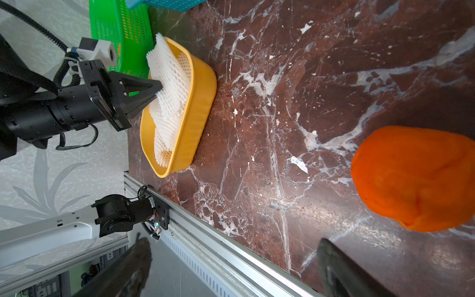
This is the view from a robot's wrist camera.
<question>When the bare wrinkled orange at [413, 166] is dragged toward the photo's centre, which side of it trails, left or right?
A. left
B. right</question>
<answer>B</answer>
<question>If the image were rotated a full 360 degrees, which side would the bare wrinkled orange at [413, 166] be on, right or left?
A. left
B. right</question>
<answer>B</answer>
